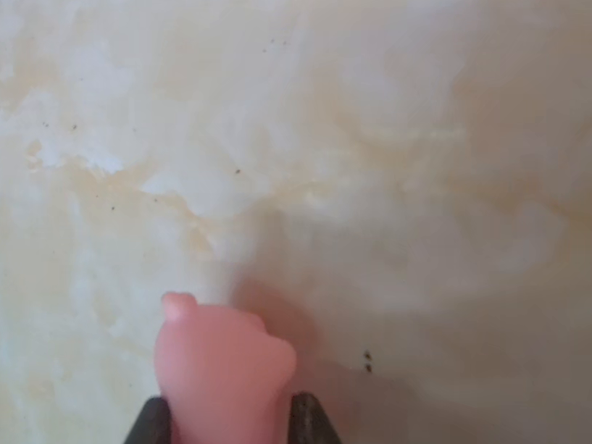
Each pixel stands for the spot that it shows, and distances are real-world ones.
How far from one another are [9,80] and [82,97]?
3.4 centimetres

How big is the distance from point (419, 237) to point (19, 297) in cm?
12.5

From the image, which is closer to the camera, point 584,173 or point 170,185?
point 584,173

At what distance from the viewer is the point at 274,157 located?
0.107m

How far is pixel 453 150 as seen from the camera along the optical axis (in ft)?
0.303

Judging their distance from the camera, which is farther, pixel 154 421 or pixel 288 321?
pixel 288 321

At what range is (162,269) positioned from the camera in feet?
0.407

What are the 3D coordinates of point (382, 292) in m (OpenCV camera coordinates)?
(0.016, 0.012, 0.102)

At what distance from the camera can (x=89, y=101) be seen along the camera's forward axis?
4.96 inches

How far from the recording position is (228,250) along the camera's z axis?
11.5cm

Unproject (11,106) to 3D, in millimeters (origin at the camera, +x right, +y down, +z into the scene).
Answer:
(-90, -34, 139)

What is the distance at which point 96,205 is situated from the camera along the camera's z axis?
0.130m

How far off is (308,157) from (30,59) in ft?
0.307

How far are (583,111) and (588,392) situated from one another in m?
0.043

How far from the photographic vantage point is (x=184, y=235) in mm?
120

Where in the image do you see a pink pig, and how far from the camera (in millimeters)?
[222, 354], 94 millimeters

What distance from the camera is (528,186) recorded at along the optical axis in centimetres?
8.9
